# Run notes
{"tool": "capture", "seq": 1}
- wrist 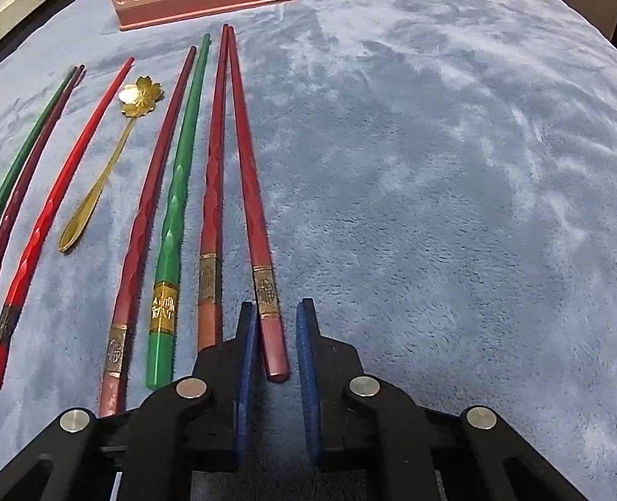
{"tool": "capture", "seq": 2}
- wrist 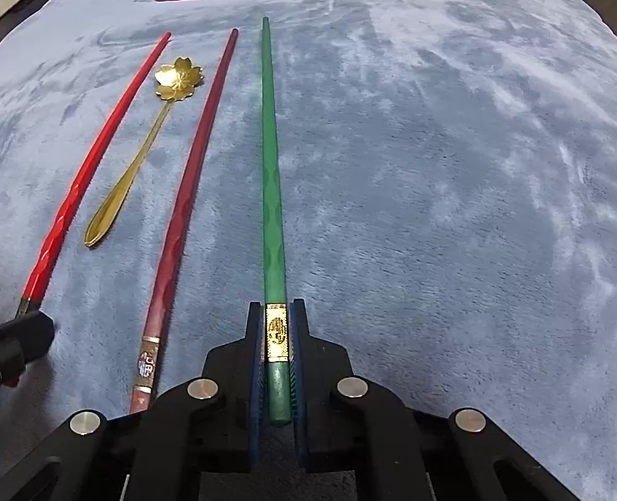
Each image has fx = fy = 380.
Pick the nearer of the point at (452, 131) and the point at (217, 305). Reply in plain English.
For the point at (452, 131) versus the point at (217, 305), closer to the camera is the point at (217, 305).
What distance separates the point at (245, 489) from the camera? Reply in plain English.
In camera coordinates, the point at (245, 489) has a depth of 10.2 centimeters.
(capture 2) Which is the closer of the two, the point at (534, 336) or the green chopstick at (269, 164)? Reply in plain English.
Depth-wise, of the point at (534, 336) and the green chopstick at (269, 164), the nearer is the point at (534, 336).
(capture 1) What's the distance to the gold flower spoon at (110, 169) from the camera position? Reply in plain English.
The distance between the lens and the gold flower spoon at (110, 169) is 17.5 centimeters.
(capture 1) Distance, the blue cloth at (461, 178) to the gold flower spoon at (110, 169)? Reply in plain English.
Measured in 3D, the distance from the blue cloth at (461, 178) to the gold flower spoon at (110, 169) is 16.9 centimeters.
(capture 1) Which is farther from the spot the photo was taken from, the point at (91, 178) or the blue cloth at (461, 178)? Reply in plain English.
In terms of distance to the camera, between the point at (91, 178) and the blue cloth at (461, 178) the larger belongs to the point at (91, 178).
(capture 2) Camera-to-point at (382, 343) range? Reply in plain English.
The camera is separated from the point at (382, 343) by 12.3 centimeters.
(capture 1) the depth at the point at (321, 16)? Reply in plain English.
The range from the camera to the point at (321, 16) is 23.6 centimeters.
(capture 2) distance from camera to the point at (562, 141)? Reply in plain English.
The z-distance from the camera to the point at (562, 141) is 16.1 centimeters.
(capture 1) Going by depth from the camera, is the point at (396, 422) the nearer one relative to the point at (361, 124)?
yes
